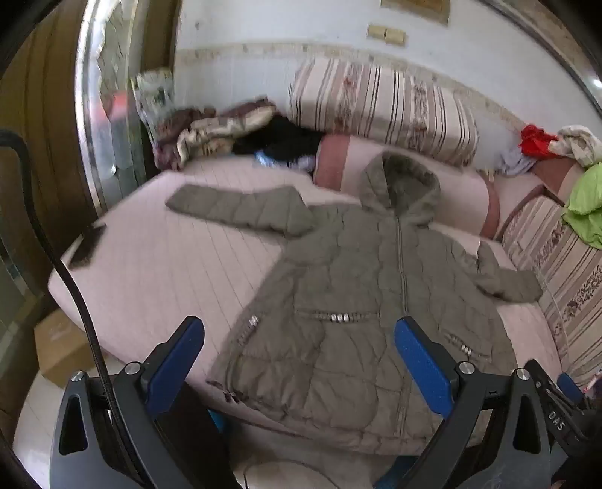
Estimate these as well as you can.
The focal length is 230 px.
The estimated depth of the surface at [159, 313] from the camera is 30.4 centimeters.
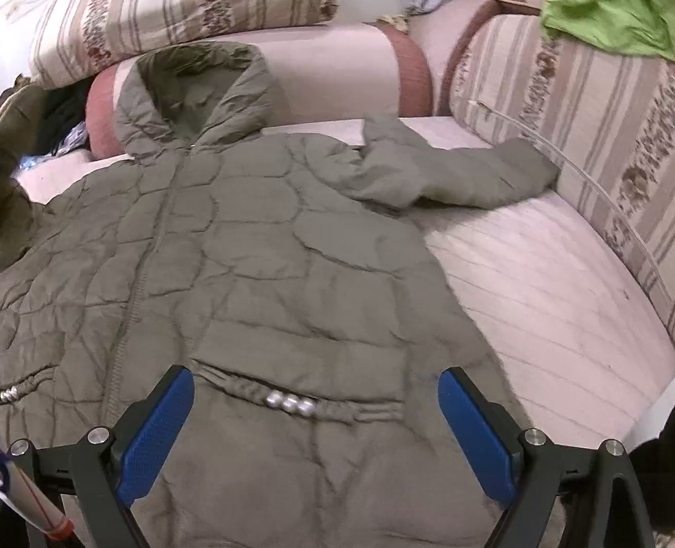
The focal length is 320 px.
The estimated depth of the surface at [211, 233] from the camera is 28.9 centimeters.
